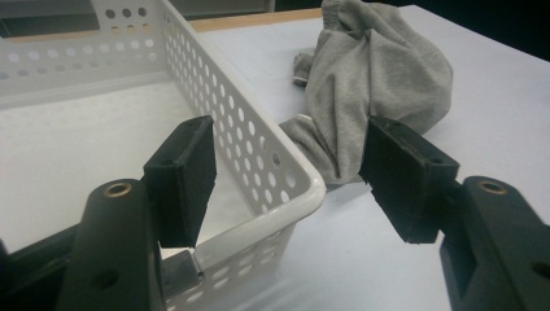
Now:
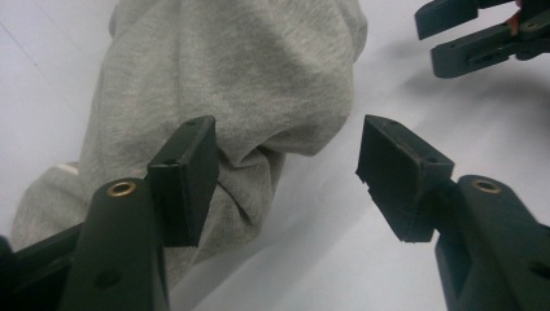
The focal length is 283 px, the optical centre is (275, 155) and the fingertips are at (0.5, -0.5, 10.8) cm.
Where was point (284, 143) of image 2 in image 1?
[412, 120]
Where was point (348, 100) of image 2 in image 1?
[449, 103]
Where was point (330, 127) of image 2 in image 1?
[439, 114]
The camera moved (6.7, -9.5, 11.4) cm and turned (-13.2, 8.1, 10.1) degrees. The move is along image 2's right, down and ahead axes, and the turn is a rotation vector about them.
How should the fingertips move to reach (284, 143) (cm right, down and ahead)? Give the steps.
In image 1: (412, 120)
Lens distortion: small
Without the rotation = (412, 120) rotated by (13.2, -8.1, -10.1) degrees = (359, 34)
Parallax in y = 34 − 143 = -109 px
Pixels from centre = 34 − 155 = -121 px
Depth = (focal length × move down − pixels from centre × move ahead) / parallax = (283 × (-9.5) − (-121) × 11.4) / (-109) = (-2688.5 − (-1379.4)) / (-109) = -1309.1 / (-109) = 12.0 cm
Right of the camera = (x − centre x) × depth / focal length = (284 − 275) × 12.0 / 283 = 0.4 cm
Down from the camera = (y − centre y) × depth / focal length = (143 − 155) × 12.0 / 283 = -0.5 cm
From the fingertips = (right, down, depth) − fingertips = (0.4, -0.5, 12.0) − (0.5, -0.5, 10.8) = (-0.1, 0.0, 1.2) cm
Between the fingers? maybe
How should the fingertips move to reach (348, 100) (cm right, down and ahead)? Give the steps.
In image 1: (449, 103)
Lens distortion: small
Without the rotation = (449, 103) rotated by (13.2, -8.1, -10.1) degrees = (392, 11)
Parallax in y = 11 − 100 = -89 px
Pixels from centre = 11 − 155 = -144 px
Depth = (focal length × move down − pixels from centre × move ahead) / parallax = (283 × (-9.5) − (-144) × 11.4) / (-89) = (-2688.5 − (-1641.6)) / (-89) = -1046.9 / (-89) = 11.8 cm
Right of the camera = (x − centre x) × depth / focal length = (348 − 275) × 11.8 / 283 = 3.0 cm
Down from the camera = (y − centre y) × depth / focal length = (100 − 155) × 11.8 / 283 = -2.3 cm
From the fingertips = (right, down, depth) − fingertips = (3.0, -2.3, 11.8) − (0.5, -0.5, 10.8) = (2.5, -1.8, 1.0) cm
Between the fingers? no
